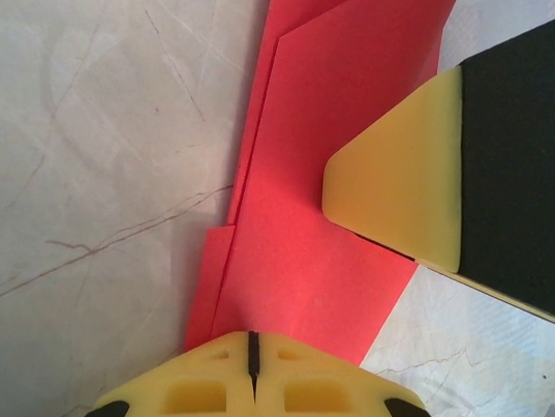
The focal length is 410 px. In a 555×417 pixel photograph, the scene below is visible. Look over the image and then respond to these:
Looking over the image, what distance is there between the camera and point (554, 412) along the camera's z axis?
15.44 inches

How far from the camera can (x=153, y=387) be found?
0.215 ft

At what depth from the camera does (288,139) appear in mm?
99

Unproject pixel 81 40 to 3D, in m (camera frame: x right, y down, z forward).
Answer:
(-0.033, -0.028, 0.065)

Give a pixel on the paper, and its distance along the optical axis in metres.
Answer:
(330, 149), 0.109 metres

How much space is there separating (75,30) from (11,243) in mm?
36

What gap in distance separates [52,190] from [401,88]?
10.5 cm

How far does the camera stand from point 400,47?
0.419 feet

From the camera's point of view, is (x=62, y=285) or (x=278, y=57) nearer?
(x=62, y=285)

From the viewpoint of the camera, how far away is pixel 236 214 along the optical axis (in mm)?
92

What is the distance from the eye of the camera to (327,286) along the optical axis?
11.5cm

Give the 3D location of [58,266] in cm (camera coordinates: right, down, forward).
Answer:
(-3.7, 1.0, 6.6)

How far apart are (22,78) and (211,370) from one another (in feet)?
0.188

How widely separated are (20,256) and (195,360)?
3.6 centimetres

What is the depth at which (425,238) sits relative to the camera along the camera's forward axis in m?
0.069

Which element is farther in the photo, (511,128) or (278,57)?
(278,57)

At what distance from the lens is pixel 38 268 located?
63 mm

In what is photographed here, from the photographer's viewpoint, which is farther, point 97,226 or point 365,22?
point 365,22
